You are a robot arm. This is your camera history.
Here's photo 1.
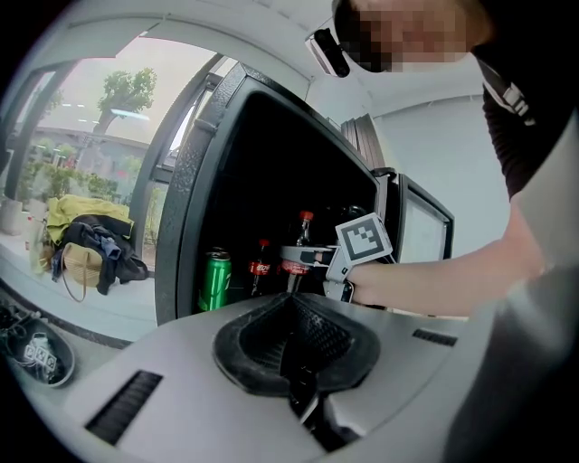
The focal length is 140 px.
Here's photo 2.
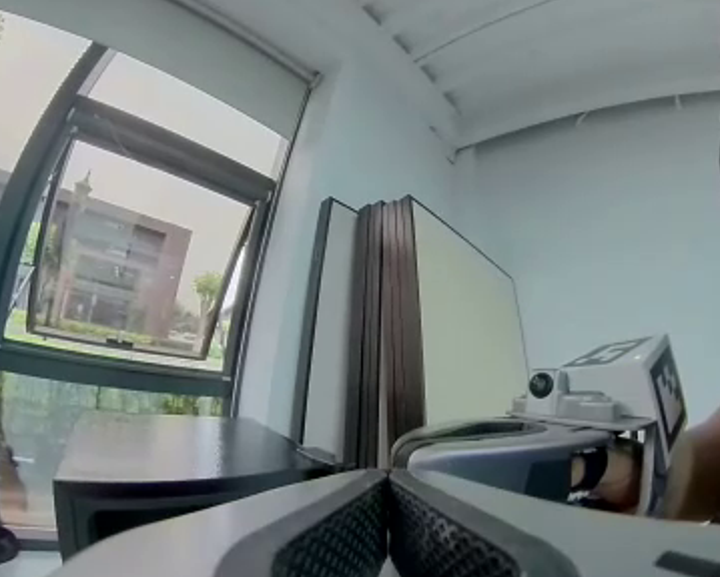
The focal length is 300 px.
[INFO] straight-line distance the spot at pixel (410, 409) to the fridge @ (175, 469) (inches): 22.7
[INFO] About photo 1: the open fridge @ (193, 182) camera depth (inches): 4.1
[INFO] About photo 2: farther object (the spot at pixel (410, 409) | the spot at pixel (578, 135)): spot at pixel (578, 135)
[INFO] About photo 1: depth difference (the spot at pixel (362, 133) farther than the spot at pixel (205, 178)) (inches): 24.4
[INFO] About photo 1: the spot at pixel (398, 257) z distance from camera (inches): 9.4
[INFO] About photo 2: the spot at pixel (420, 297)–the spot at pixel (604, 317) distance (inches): 39.4
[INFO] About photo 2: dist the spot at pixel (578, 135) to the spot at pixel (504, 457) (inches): 80.3
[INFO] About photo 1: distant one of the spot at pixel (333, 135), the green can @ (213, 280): green can @ (213, 280)
